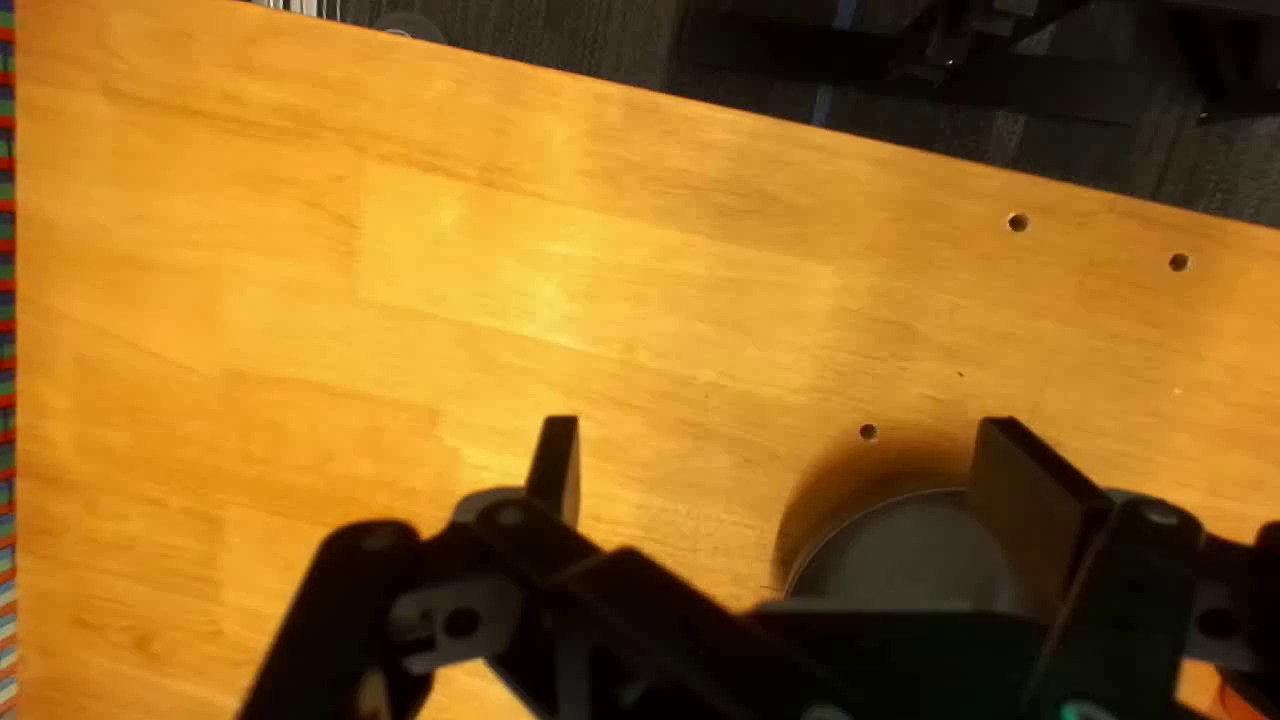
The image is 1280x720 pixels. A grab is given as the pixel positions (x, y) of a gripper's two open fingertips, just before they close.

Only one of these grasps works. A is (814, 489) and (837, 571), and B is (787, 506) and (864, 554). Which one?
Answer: B

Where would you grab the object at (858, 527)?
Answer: [[775, 495], [878, 565]]

